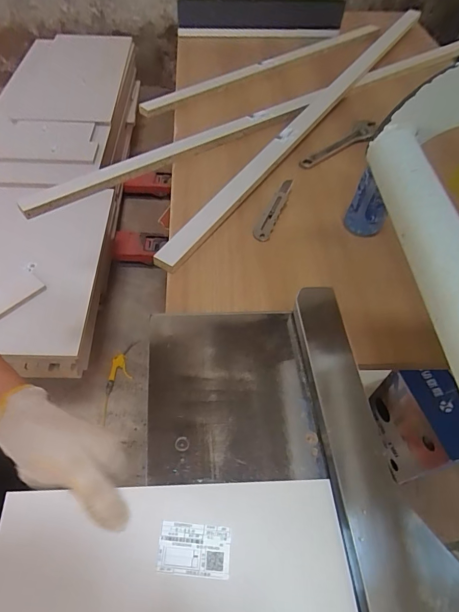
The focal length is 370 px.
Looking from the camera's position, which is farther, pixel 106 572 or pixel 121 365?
pixel 121 365

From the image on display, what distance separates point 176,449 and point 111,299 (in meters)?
1.546

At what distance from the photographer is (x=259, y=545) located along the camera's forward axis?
289 millimetres

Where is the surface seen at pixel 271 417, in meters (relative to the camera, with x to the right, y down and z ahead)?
(0.042, 0.119, 0.382)

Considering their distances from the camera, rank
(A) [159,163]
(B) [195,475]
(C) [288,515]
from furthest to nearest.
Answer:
(A) [159,163]
(B) [195,475]
(C) [288,515]

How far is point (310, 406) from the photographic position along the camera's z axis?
0.394m

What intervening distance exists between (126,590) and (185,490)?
0.089m

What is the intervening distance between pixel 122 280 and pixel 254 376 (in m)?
1.610

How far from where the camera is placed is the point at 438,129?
33.7cm

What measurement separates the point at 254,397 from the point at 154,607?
212 millimetres

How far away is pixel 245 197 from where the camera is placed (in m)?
0.743

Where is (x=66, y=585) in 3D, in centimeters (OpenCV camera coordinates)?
(-13.1, 22.4, 26.3)

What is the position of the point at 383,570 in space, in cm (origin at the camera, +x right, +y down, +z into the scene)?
(12.4, 21.6, 28.5)

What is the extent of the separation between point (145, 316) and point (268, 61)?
1.038m

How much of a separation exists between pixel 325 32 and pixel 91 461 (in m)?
1.250

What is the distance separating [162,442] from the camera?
0.359 metres

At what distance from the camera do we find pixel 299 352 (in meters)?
0.440

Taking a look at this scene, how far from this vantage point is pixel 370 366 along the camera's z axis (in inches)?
20.76

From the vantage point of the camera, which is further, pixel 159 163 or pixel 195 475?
pixel 159 163

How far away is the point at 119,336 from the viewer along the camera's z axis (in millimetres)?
1622

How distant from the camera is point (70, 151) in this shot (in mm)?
1818

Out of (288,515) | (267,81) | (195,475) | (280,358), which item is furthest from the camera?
(267,81)

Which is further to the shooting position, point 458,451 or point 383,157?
point 458,451
